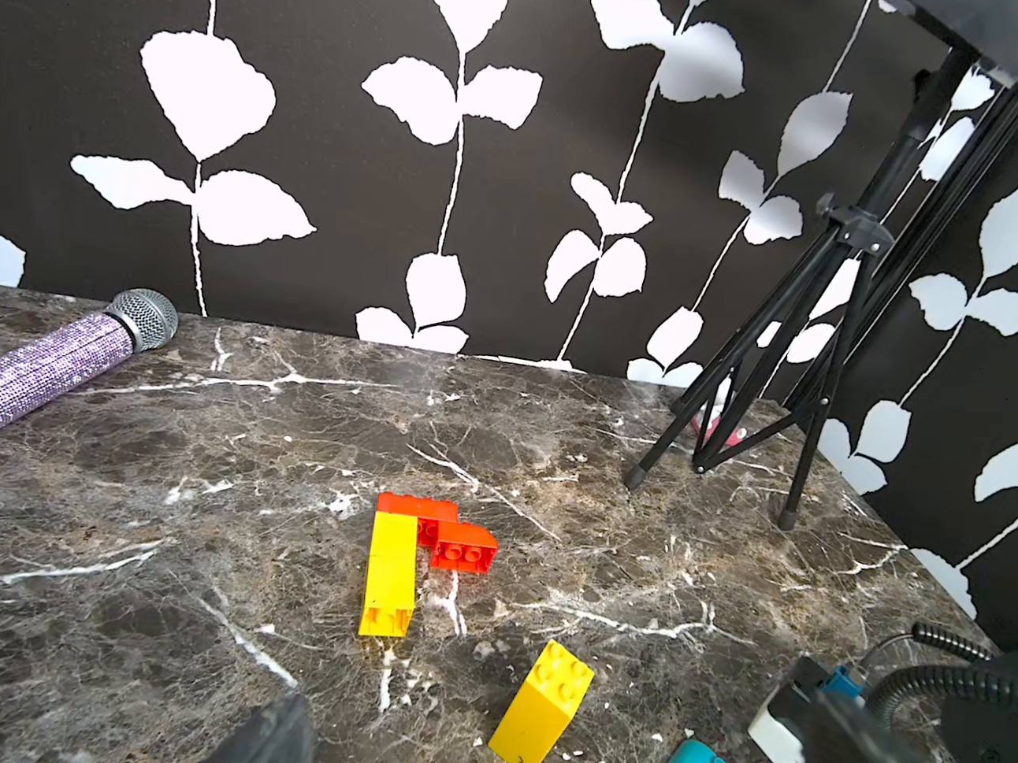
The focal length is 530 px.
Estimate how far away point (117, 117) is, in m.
0.461
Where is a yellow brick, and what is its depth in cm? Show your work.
Location: (548, 698)
Edges: (516, 695), (566, 726)
Apparent size = sqrt((566 - 516)**2 + (726 - 695)**2) = 59 px
Real size ~ 3.2 cm
Depth = focal length * real size / apparent size = 530 * 3.2 / 59 = 28.7 cm
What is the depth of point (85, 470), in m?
0.376
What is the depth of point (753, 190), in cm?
68.6
